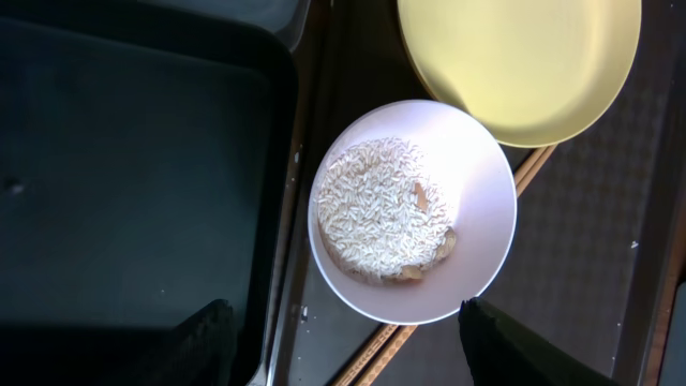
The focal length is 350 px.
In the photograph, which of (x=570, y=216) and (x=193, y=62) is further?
(x=570, y=216)

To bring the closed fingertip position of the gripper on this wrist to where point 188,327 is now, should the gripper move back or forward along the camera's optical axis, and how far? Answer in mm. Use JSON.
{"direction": "back", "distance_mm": 21}

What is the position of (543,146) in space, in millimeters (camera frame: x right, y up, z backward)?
(135, 32, -236)

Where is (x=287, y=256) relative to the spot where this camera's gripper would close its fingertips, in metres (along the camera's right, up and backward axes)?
(-0.035, -0.005, -0.120)

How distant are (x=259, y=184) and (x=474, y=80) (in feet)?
0.523

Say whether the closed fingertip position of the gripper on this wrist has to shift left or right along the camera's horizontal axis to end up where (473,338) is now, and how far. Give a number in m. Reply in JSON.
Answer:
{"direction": "right", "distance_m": 0.034}

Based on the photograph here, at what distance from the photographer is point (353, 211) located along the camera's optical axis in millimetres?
207

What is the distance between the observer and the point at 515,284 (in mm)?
261

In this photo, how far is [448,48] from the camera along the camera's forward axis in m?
0.231

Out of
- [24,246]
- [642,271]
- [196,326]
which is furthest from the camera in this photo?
[642,271]

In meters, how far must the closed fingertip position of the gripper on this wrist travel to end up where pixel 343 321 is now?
0.142

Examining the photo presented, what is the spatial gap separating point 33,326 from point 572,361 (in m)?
0.246

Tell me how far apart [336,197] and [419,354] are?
132 mm

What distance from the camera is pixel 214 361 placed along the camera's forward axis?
8.1 centimetres

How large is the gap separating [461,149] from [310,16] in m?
0.120

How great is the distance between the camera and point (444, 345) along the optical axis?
24.9cm

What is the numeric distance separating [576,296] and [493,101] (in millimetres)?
171

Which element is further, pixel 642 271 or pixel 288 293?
pixel 642 271

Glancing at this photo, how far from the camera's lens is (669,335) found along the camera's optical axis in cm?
30.5

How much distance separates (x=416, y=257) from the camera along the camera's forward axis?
22.1 cm

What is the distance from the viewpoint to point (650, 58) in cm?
27.8

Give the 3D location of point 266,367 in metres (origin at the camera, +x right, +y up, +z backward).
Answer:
(-0.050, -0.108, -0.216)

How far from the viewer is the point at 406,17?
0.716ft

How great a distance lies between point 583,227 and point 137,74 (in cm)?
32.7

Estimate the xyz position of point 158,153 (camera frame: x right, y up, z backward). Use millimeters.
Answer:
(-106, 23, -195)

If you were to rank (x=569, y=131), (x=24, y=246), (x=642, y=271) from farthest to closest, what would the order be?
(x=642, y=271), (x=569, y=131), (x=24, y=246)
